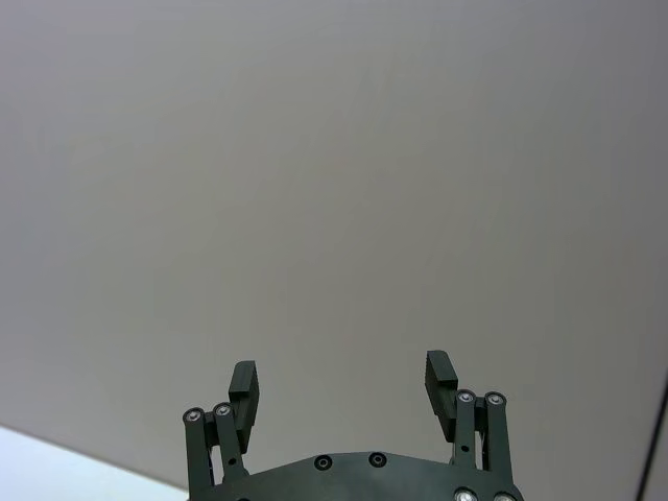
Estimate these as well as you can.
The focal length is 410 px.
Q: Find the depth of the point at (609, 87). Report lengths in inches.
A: 8.7 inches
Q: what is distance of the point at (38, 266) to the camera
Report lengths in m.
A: 0.382 meters
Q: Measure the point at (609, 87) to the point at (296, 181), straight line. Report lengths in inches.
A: 7.6 inches
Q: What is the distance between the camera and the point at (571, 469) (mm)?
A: 269 millimeters
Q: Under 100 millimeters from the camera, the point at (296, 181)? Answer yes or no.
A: no
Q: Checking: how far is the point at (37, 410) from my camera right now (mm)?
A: 426 millimeters
